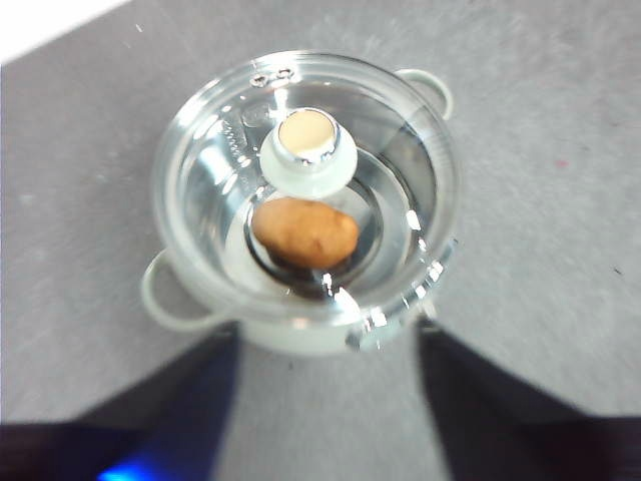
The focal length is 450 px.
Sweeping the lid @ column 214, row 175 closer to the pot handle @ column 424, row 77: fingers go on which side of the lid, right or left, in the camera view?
Left.
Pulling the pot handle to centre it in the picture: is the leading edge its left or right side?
Left.
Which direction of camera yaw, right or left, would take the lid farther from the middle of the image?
Right.
